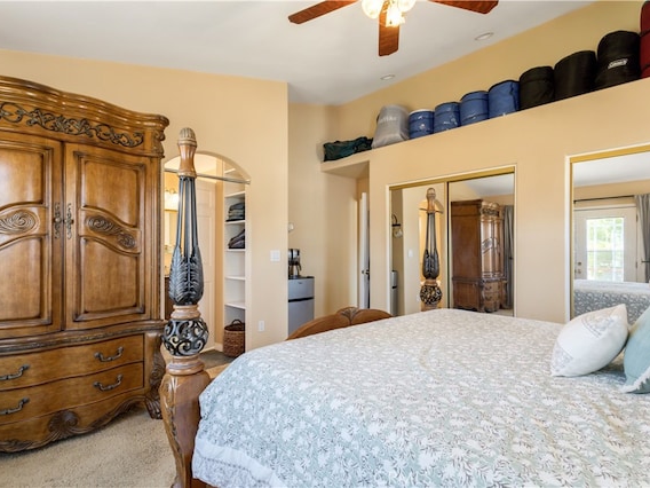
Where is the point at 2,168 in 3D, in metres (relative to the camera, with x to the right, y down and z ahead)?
(-1.84, -0.43, 2.12)

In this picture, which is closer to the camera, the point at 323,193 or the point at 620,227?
the point at 620,227

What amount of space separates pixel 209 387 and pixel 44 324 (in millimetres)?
1404

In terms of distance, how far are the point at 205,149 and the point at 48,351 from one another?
7.26 feet

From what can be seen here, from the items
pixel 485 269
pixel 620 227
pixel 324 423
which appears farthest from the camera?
pixel 485 269

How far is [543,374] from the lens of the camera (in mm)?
1257

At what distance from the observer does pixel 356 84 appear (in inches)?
167

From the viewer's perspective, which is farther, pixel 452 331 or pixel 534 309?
pixel 534 309

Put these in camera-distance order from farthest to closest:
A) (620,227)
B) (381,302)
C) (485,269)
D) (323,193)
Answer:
(323,193) → (381,302) → (485,269) → (620,227)

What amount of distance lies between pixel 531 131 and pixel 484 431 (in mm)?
2812

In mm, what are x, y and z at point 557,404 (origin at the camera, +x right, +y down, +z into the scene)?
(664, 458, 1012)

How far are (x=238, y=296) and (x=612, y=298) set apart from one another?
3.84 metres

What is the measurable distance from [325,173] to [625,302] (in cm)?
351

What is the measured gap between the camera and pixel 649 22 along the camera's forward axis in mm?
2348

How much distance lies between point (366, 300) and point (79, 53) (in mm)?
3822

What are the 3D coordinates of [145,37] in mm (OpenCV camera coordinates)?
(-1479, -1710, 3027)

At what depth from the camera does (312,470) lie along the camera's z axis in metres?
1.04

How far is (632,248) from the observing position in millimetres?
2573

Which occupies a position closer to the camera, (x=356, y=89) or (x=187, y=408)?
(x=187, y=408)

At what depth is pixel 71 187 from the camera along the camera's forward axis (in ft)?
7.62

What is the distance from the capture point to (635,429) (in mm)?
880

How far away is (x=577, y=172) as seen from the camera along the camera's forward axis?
9.04ft

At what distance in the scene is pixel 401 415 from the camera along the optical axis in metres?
0.96
